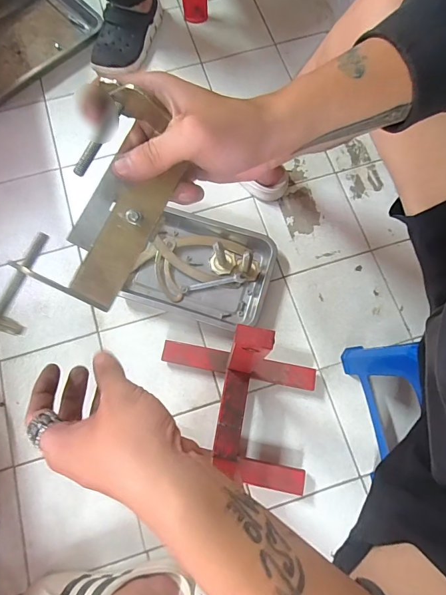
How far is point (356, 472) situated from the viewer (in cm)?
72.9

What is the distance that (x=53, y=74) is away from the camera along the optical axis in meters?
0.99

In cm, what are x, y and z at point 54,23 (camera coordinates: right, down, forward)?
(-49.6, -80.5, 108.2)

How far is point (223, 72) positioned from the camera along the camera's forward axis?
1.00m

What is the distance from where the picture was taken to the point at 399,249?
2.776 ft

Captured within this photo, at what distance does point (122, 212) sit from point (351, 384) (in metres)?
0.65

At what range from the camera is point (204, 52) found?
3.386 ft

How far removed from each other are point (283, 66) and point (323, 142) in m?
0.88

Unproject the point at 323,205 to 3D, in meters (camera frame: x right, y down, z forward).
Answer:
(0.230, -0.209, 0.874)

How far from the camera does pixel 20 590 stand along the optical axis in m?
0.69

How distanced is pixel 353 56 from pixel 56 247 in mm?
748

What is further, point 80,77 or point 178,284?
point 80,77

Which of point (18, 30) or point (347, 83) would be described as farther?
point (18, 30)

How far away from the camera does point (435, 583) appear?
0.29 m

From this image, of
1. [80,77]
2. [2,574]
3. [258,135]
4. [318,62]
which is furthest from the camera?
[80,77]

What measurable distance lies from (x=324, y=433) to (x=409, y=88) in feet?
2.08

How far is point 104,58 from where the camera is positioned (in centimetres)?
97.9

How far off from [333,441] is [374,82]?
651 millimetres

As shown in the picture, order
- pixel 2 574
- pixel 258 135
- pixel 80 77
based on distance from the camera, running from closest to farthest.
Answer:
pixel 258 135
pixel 2 574
pixel 80 77

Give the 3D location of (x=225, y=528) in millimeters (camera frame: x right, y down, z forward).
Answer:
(1, 119, 202)

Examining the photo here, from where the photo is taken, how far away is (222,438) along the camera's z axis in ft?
2.05

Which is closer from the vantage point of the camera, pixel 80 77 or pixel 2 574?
pixel 2 574

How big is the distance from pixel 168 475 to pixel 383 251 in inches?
30.33
